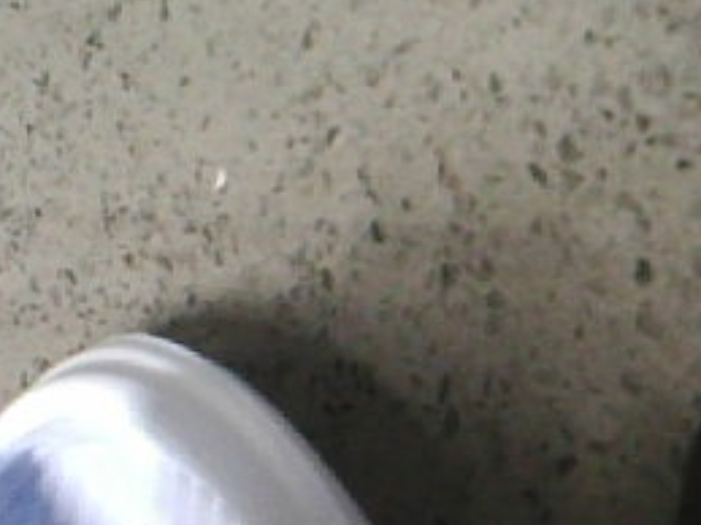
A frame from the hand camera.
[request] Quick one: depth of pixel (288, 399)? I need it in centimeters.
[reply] 17.6 cm
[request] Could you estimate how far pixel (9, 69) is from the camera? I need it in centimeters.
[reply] 22.5 cm
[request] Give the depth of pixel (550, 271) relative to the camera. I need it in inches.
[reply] 5.8 in
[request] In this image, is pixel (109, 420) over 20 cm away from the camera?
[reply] no
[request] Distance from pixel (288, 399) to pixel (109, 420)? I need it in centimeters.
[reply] 2.4 cm
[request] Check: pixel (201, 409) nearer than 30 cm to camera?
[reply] yes
